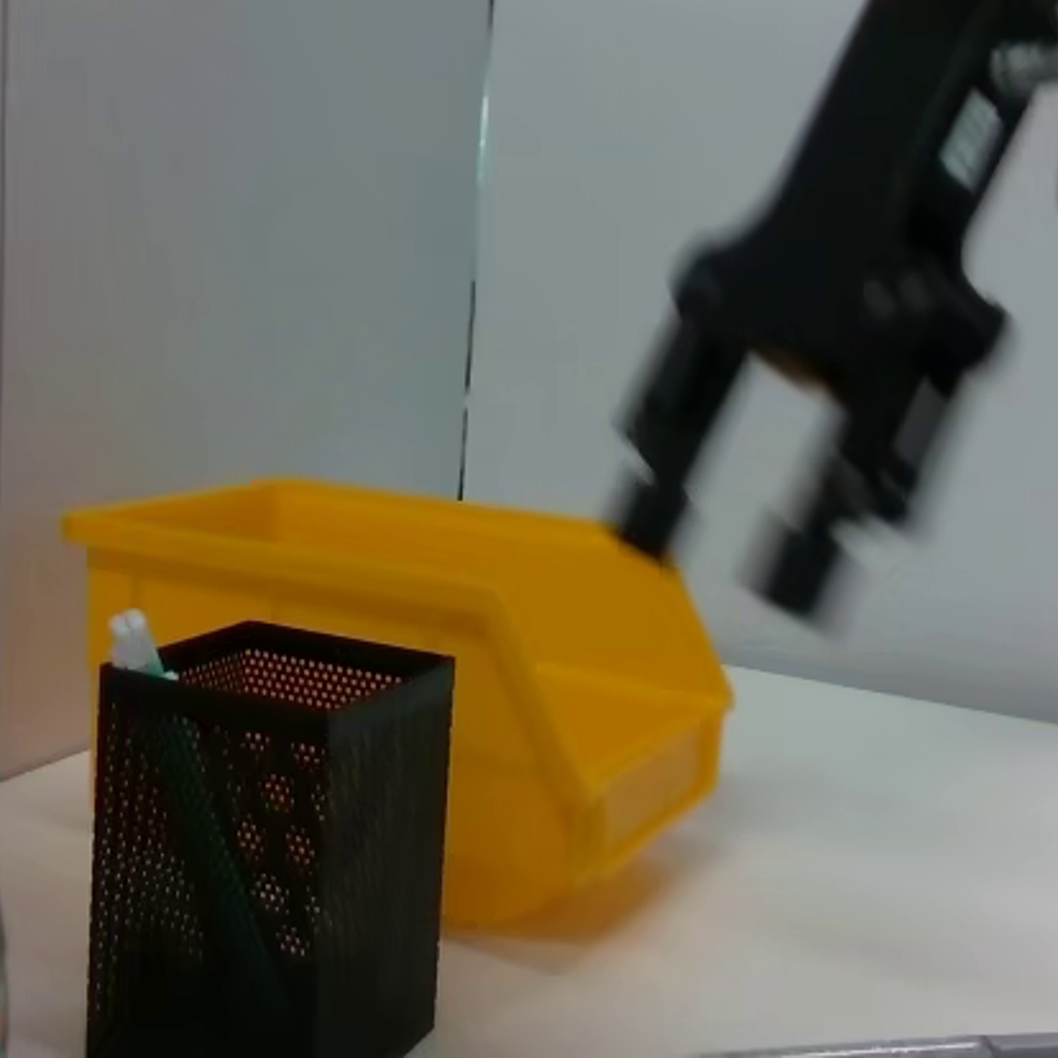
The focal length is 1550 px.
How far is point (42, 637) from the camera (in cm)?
64.6
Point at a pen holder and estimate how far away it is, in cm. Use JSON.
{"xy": [269, 778], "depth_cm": 38.4}
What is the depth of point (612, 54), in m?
0.885
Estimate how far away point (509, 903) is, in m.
0.501
